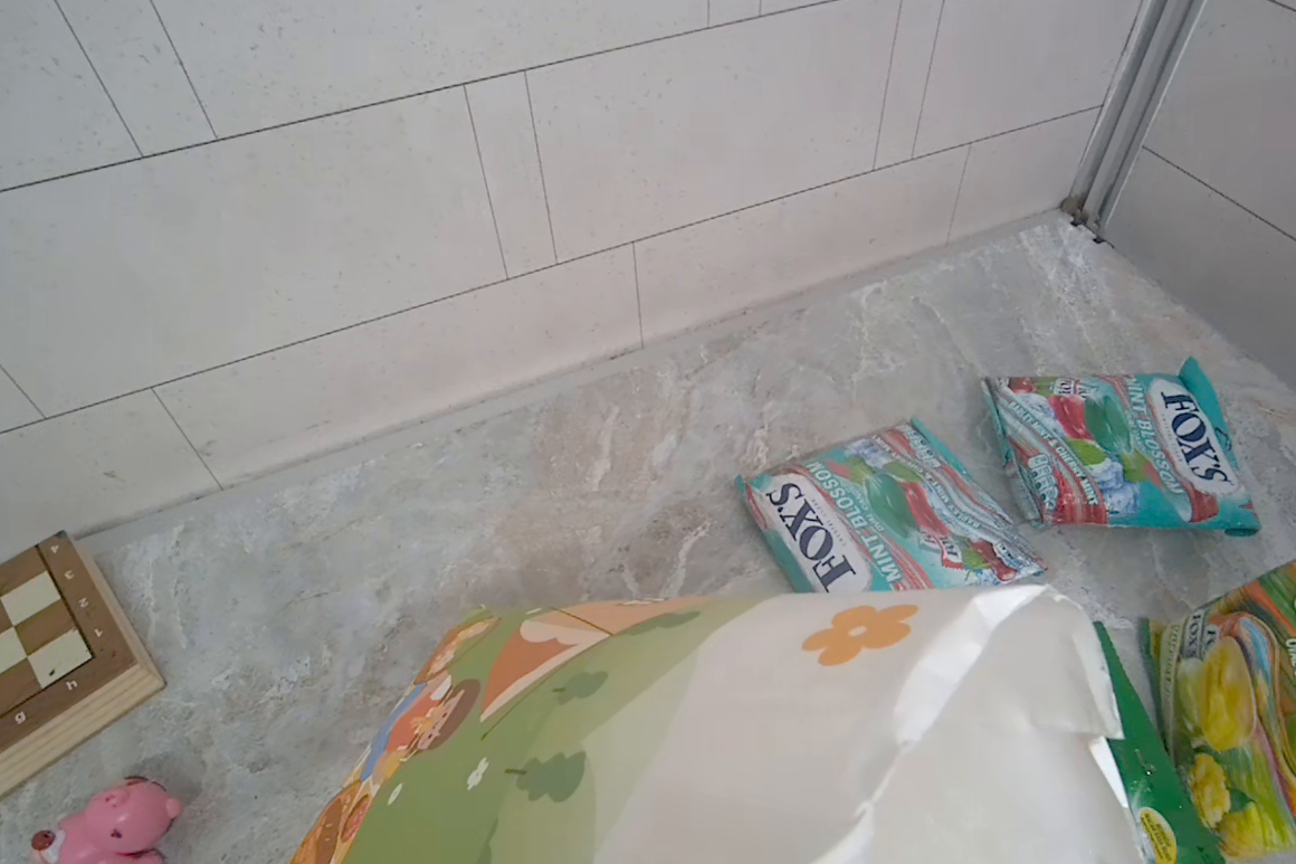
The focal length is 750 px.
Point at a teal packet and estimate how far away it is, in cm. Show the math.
Position in the image: (1117, 447)
Opposite edges: (1004, 468), (1230, 445)
Size in pixels = √((1230 − 1004)² + (468 − 445)²) = 227 px
Real size ≈ 15.0 cm
Depth = focal length × real size ÷ size in pixels = 750 × 15.0 ÷ 227 = 49.6 cm
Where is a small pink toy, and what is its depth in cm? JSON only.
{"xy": [104, 843], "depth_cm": 35.5}
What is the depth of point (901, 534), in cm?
44.3
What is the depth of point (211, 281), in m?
0.450
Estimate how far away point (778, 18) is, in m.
0.493
